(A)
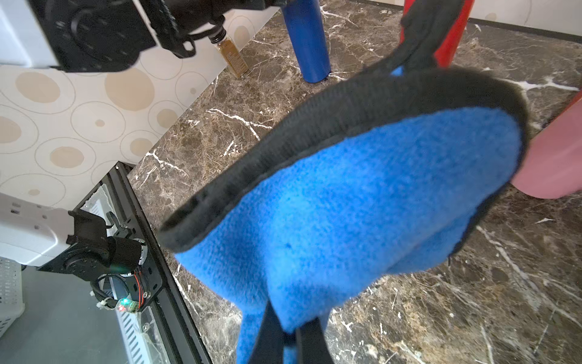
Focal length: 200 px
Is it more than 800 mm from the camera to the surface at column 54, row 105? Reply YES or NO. NO
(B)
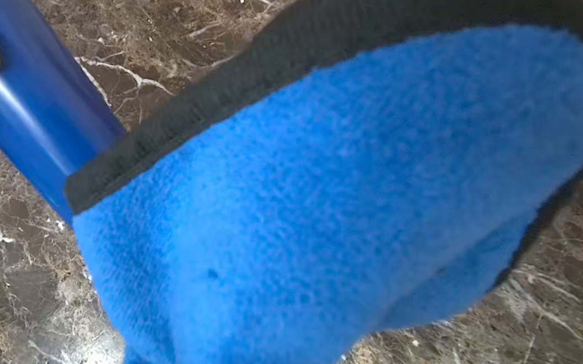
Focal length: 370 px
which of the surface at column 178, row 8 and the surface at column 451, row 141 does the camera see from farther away The surface at column 178, row 8 is deeper.
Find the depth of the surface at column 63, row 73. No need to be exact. It's 175 mm away.
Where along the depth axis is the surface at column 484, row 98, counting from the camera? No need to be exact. Approximately 69 mm.
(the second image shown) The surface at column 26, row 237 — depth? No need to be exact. Roughly 356 mm.
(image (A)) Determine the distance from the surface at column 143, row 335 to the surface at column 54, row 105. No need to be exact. Close to 502 mm.
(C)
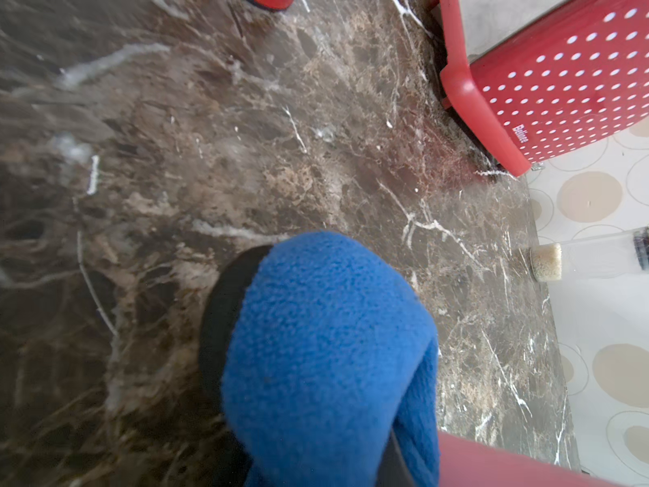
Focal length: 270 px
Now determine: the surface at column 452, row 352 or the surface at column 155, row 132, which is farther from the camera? The surface at column 452, row 352, by depth.
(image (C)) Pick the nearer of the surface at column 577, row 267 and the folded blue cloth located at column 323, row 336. The folded blue cloth located at column 323, row 336 is closer to the camera.
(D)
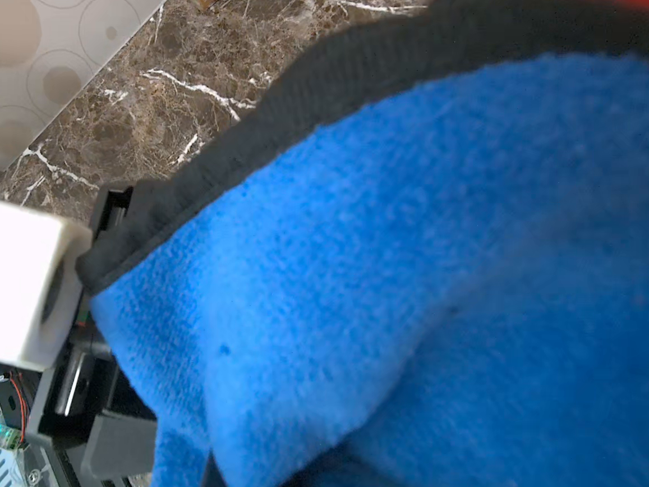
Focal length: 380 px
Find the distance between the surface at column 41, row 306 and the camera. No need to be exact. The camera is 71 mm from the surface at column 41, row 306.
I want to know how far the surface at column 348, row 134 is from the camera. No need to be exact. 59 mm or so.
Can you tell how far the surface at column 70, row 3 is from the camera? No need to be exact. About 478 mm from the camera.
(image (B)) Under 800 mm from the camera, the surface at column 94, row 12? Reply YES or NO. YES
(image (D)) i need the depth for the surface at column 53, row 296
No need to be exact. Roughly 76 mm from the viewpoint.
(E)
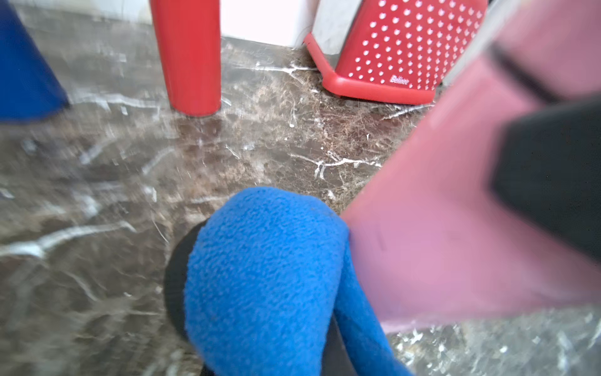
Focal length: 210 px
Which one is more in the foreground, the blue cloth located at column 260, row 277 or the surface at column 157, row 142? The blue cloth located at column 260, row 277 is nearer the lens.
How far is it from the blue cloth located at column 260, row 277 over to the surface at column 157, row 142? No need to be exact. Estimated: 246 mm.
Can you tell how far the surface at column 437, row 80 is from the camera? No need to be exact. 424 mm or so.
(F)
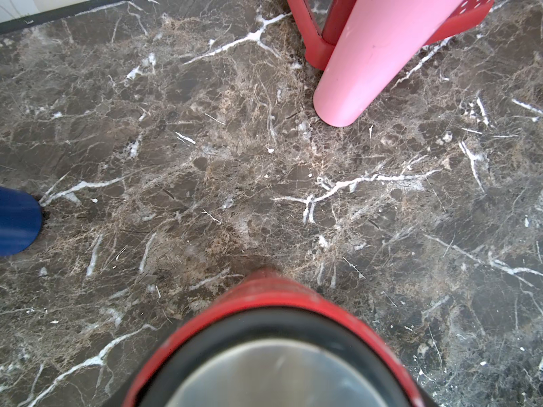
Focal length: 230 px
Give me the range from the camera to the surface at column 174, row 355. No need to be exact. It's about 72 mm away.
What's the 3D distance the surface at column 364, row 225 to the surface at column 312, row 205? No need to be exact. Looks like 69 mm.
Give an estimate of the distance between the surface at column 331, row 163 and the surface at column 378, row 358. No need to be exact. approx 240 mm
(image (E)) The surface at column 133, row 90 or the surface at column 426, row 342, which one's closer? The surface at column 426, row 342 is closer to the camera.
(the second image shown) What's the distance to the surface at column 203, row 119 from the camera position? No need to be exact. Approximately 69 mm.
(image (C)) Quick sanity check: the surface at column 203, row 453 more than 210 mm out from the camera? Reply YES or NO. NO
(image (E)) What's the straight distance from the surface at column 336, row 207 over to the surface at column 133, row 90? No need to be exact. Looks like 294 mm.
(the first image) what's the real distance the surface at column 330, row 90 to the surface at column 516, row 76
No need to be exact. My estimate is 443 mm.
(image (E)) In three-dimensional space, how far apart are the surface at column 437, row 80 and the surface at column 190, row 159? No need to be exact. I get 476 mm.
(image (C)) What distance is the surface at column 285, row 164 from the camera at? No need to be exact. Looks like 144 mm.
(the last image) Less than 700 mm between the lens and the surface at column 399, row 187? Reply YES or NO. YES
